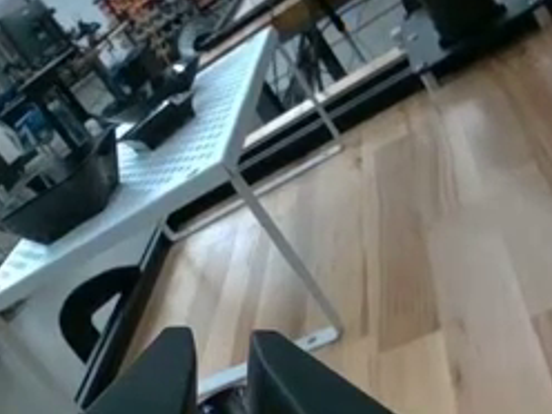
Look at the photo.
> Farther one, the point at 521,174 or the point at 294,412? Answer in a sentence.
My answer is the point at 521,174.
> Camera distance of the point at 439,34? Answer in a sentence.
It's roughly 74.0 cm from the lens.
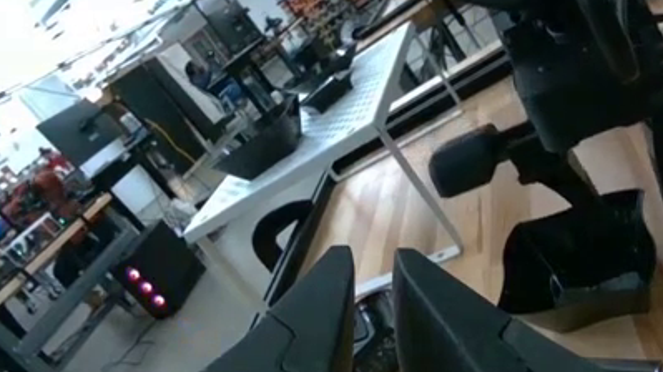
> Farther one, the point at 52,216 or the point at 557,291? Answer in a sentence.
My answer is the point at 52,216.
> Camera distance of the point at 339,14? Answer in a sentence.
It's roughly 491.0 cm from the lens.
